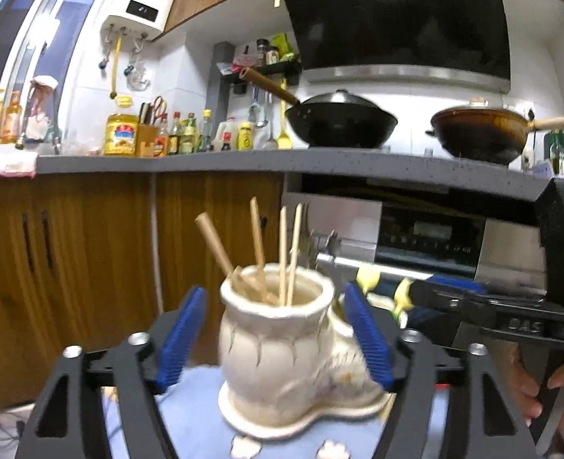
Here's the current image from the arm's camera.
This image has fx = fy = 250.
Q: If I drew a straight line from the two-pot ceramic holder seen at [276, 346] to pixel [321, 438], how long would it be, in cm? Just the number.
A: 13.4
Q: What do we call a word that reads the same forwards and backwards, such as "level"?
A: Such a word is called a palindrome.
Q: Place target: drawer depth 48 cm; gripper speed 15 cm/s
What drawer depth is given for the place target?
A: The drawer depth given for the place target is 48 cm.
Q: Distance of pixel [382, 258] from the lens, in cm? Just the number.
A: 41.5
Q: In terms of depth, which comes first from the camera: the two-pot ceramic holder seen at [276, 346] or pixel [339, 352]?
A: two-pot ceramic holder seen at [276, 346]
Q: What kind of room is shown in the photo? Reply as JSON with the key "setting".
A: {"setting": "kitchen"}
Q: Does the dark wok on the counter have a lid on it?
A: Yes, the dark wok is covered with a lid.
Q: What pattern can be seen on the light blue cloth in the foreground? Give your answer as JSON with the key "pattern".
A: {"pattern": "white flowers"}
